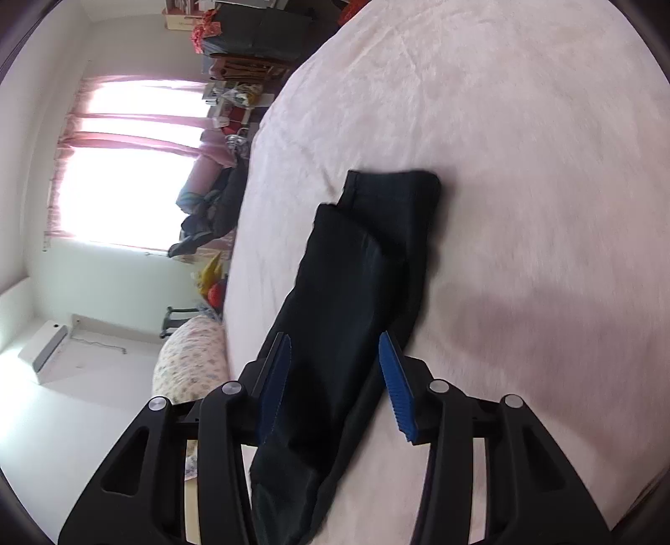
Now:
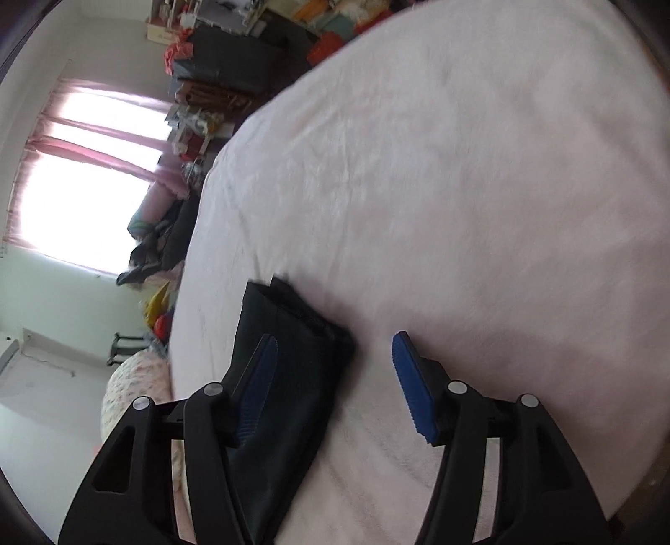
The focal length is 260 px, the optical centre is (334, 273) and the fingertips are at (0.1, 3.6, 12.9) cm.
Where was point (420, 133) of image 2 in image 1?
[473, 17]
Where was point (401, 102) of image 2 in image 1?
[450, 5]
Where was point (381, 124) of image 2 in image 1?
[436, 23]
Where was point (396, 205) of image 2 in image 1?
[468, 64]
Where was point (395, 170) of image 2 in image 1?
[458, 44]
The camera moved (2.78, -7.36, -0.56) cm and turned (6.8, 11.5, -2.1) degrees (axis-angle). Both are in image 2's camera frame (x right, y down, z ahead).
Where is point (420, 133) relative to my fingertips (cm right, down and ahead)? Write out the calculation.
In image 1: (473, 17)
Lens distortion: too large to triangulate
Depth by eye ≈ 13.8 cm
Right of the camera ≈ 5.3 cm
Down from the camera ≈ -8.7 cm
Offset = (right, down, depth) − fingertips = (5.3, -8.7, 13.8) − (0.1, 3.6, 12.9) = (5.2, -12.3, 0.9) cm
Between the fingers? no
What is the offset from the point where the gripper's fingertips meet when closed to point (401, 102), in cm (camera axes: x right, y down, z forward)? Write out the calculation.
In image 1: (450, 5)
Lens distortion: too large to triangulate
Depth by eye ≈ 15.3 cm
Right of the camera ≈ 4.8 cm
Down from the camera ≈ -12.3 cm
Offset = (right, down, depth) − fingertips = (4.8, -12.3, 15.3) − (0.1, 3.6, 12.9) = (4.7, -15.9, 2.4) cm
Between the fingers? no
